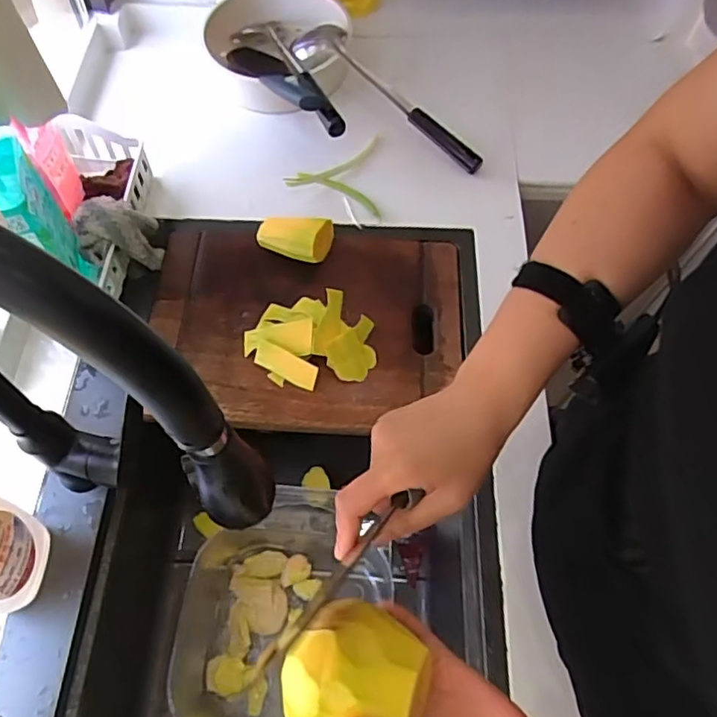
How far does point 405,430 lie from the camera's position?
0.398 metres

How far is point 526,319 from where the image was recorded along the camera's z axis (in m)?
0.409

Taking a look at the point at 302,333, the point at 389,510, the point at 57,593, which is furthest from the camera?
the point at 302,333

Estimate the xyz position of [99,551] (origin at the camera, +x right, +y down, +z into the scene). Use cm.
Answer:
(-26.0, 19.2, 55.9)

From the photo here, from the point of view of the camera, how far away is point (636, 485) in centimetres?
37.1

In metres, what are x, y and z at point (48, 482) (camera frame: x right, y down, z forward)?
(-0.324, 0.128, 0.576)

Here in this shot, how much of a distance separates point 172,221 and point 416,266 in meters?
0.324

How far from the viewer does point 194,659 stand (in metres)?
0.671

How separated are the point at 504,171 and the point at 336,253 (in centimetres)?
27.1

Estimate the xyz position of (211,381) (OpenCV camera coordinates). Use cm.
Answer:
(-16.5, 2.6, 62.9)

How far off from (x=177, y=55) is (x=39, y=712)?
3.212 ft

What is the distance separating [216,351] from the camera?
0.651 meters

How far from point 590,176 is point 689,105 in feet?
0.224

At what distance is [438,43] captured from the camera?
977mm

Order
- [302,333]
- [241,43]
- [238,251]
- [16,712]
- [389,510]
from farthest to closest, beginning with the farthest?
[241,43] → [238,251] → [302,333] → [16,712] → [389,510]

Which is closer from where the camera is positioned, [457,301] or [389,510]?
[389,510]

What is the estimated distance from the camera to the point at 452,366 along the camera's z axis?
2.168 ft

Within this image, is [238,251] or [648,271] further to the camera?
[238,251]

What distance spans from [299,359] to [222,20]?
23.10 inches

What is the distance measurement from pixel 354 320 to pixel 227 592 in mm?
368

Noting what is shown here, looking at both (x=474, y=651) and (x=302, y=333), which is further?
(x=302, y=333)

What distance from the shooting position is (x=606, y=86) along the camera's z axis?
99.3 cm

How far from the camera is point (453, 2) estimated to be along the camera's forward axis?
101.1cm
